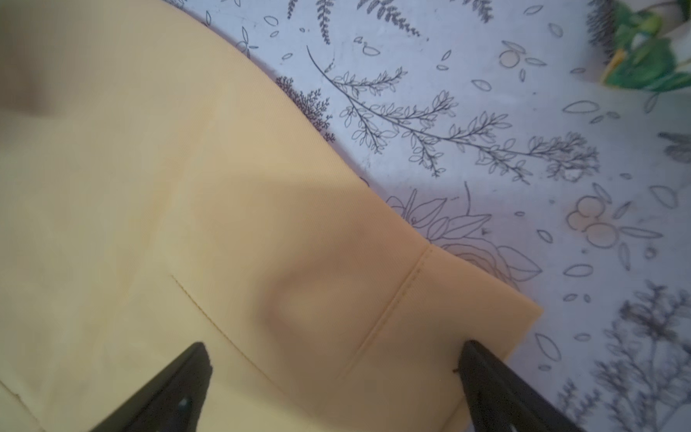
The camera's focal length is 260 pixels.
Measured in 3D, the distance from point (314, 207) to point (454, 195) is 6.0 centimeters.
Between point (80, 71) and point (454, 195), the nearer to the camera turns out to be point (454, 195).
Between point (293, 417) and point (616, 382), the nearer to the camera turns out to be point (616, 382).
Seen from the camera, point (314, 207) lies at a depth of 11.9 centimeters.
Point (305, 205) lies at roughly 12.0 centimeters from the camera.
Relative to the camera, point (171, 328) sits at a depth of 12.3 centimeters.
